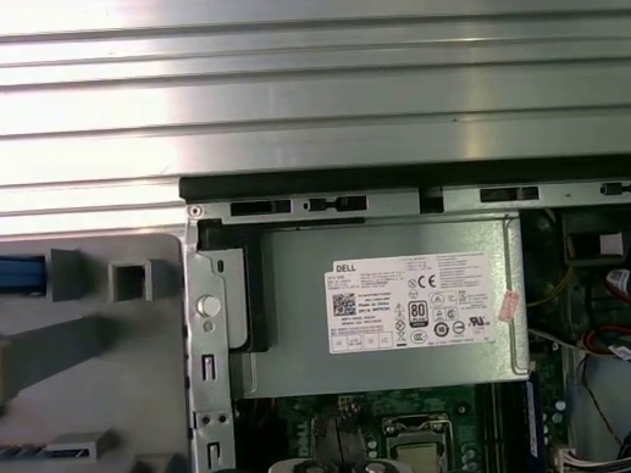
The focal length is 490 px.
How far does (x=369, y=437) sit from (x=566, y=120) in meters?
0.30

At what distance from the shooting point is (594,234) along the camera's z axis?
0.770ft

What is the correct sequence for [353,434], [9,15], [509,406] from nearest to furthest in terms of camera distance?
[353,434] → [509,406] → [9,15]

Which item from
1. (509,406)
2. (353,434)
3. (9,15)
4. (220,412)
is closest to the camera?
(353,434)

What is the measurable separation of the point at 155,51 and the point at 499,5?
0.28 metres

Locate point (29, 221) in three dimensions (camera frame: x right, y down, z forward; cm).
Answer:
(-22.5, -1.2, 37.4)

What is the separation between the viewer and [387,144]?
0.39m

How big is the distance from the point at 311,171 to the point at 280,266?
0.150 feet

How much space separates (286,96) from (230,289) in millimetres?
223

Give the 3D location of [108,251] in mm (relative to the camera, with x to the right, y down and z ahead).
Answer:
(-161, 12, 371)

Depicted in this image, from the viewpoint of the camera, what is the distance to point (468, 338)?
0.22 metres

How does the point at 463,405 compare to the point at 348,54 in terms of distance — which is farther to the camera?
the point at 348,54

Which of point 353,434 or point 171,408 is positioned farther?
point 171,408

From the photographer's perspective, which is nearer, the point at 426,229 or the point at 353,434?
the point at 353,434

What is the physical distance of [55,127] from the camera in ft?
1.24

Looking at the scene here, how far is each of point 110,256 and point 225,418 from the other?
0.21 meters

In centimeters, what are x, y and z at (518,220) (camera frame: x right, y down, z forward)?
(9.5, -0.8, 22.8)

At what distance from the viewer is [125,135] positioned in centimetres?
38.0

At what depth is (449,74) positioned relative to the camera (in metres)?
0.39

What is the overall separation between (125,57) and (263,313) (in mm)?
277

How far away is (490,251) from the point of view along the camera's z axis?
0.743ft

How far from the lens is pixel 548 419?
35.8 cm

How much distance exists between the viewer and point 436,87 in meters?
0.39
